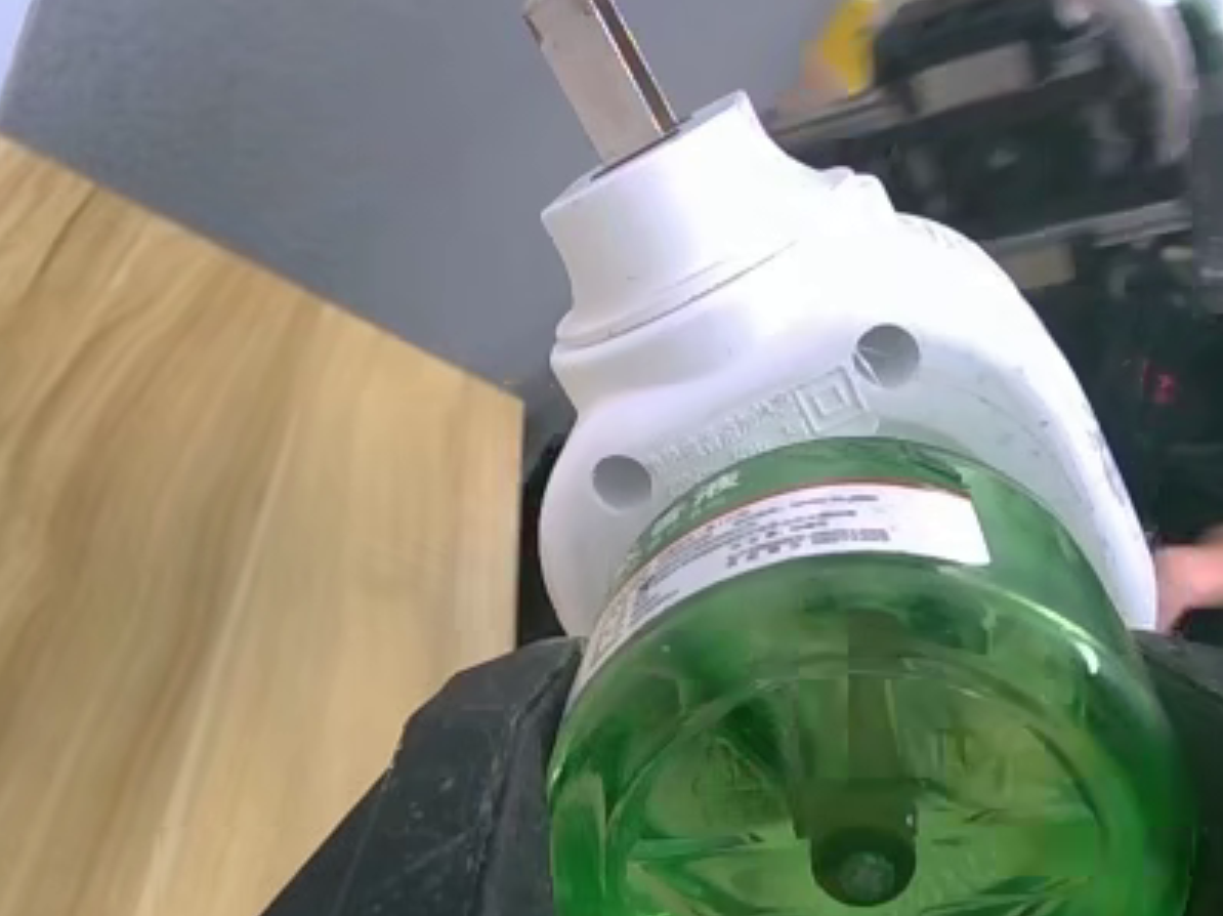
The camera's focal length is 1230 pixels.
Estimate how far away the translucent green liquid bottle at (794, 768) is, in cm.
7.9
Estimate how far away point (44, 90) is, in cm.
71.1
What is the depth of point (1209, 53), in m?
0.194
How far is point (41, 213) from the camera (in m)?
0.488
